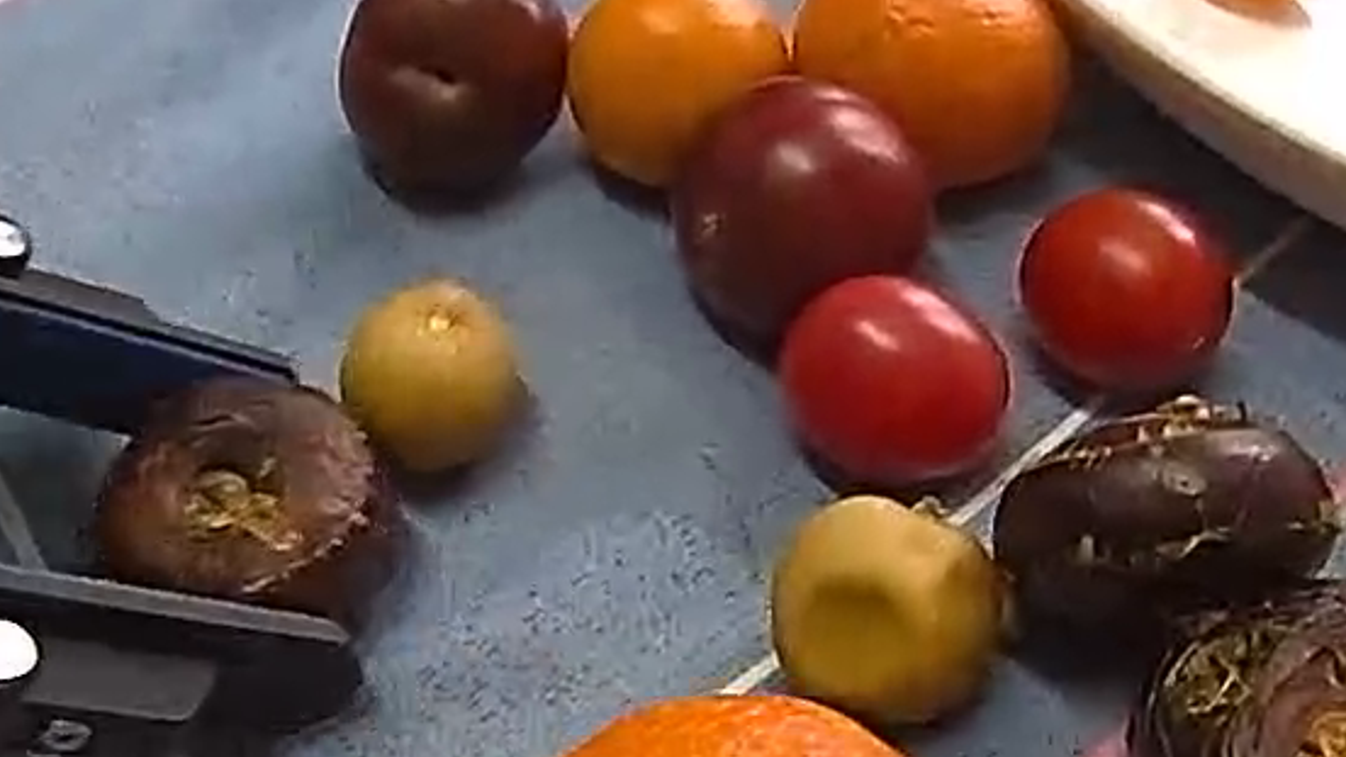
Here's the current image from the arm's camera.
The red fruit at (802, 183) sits 20.5 centimetres from the camera.
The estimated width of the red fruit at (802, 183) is 3.7 centimetres.
